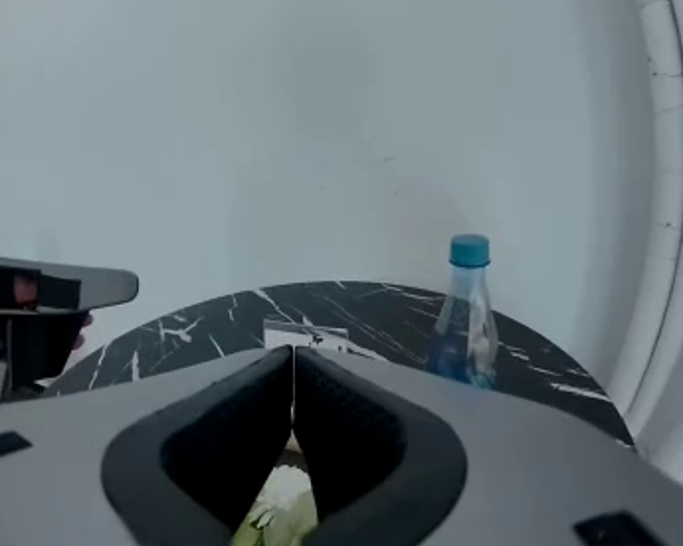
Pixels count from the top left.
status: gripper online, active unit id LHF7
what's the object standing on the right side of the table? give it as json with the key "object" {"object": "bottle"}
Point (x=567, y=123) and point (x=113, y=353): which is further from the camera? point (x=567, y=123)
Which one is less deep in the scene, point (x=109, y=206) or the bottle at (x=466, y=317)? bottle at (x=466, y=317)
Depth of point (x=410, y=364) from the viewer, in millimeters? Just the number. 443
Give me the range from the camera to point (x=519, y=143). Answer in millimeters. Just the number. 588
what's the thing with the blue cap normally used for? holding liquid
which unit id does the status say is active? unit id LHF7
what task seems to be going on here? a gripper seems to be handling something pale green and white over a dark tabletop.
